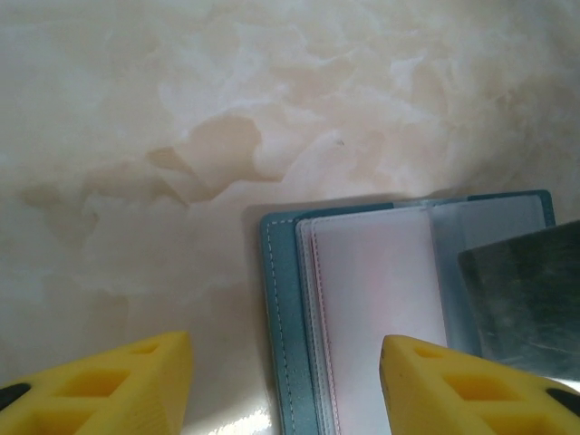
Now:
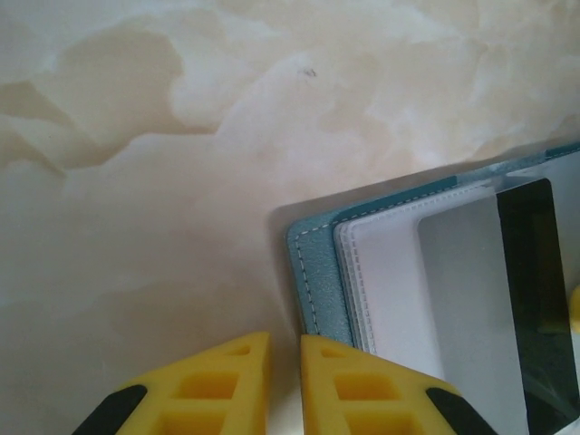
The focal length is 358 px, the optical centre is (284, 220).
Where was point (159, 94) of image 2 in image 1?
[247, 156]
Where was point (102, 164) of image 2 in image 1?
[211, 200]
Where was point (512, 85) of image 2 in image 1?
[474, 151]
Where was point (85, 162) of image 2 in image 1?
[201, 198]
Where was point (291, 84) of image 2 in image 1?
[328, 150]
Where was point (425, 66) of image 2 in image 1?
[414, 138]
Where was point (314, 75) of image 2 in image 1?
[342, 144]
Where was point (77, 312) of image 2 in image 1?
[191, 300]
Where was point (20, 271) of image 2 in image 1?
[158, 269]
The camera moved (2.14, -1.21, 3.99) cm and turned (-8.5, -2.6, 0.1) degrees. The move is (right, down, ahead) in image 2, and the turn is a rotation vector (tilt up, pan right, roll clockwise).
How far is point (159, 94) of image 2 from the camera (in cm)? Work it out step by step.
Match in image 1: (247, 156)
Lens distortion: small
With the camera's turn undone = (247, 156) rotated by (8.5, 2.6, -0.1) degrees = (262, 100)
Shift in x = 262 - 159 = 103 px
Pixels from centre = 262 - 284 = -22 px
Depth = (focal length * move right - pixels from centre * move ahead) / shift = (358 * 2.14 - (-22) * 3.99) / 103 = (766.12 - (-87.78)) / 103 = 853.9 / 103 = 8.3 cm
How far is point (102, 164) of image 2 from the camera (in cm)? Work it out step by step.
Match in image 1: (211, 200)
Lens distortion: small
With the camera's turn undone = (211, 200) rotated by (8.5, 2.6, -0.1) degrees = (226, 146)
Shift in x = 226 - 102 = 124 px
Pixels from centre = 226 - 284 = -58 px
Depth = (focal length * move right - pixels from centre * move ahead) / shift = (358 * 2.14 - (-58) * 3.99) / 124 = (766.12 - (-231.42)) / 124 = 997.54 / 124 = 8.0 cm
